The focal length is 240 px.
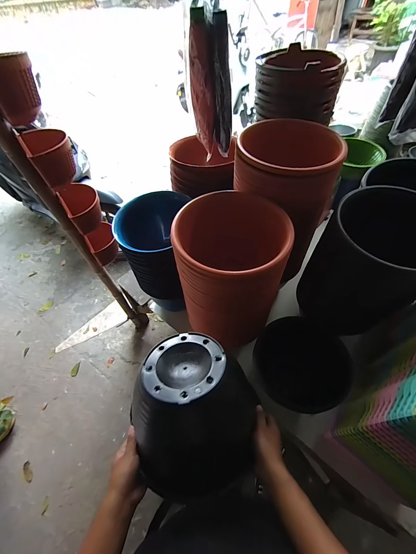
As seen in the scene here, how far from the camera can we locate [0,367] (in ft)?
4.746

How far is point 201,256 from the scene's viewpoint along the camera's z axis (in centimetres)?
72.8

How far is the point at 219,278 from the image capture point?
57.2 cm

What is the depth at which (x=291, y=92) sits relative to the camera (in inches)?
30.04

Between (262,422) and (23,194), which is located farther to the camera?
(23,194)

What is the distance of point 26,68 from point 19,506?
65.12 inches

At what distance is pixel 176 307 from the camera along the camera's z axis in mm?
1080

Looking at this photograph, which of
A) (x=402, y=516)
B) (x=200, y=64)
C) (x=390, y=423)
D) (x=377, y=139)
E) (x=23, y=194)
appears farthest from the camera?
(x=23, y=194)

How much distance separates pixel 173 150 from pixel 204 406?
0.860 m

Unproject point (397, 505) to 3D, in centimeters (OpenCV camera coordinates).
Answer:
(57.3, 69.2, 68.1)

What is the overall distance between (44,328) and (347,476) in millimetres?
1820

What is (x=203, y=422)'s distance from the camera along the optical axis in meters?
0.404

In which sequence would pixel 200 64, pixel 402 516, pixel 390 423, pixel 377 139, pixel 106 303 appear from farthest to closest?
pixel 106 303 > pixel 377 139 > pixel 402 516 > pixel 200 64 > pixel 390 423

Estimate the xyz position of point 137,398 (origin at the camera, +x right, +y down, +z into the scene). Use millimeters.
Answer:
(-130, 228, 432)

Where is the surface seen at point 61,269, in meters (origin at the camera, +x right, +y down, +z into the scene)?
(-1.187, -0.054, 1.938)

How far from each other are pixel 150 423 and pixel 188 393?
123mm

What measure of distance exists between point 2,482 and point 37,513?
0.238 metres

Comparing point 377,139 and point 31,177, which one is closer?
point 31,177

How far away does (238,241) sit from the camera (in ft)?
2.437

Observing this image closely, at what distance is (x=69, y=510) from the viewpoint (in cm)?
104.3

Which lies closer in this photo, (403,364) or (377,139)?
(403,364)

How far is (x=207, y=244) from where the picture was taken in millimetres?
729

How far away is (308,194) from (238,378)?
54.1 centimetres
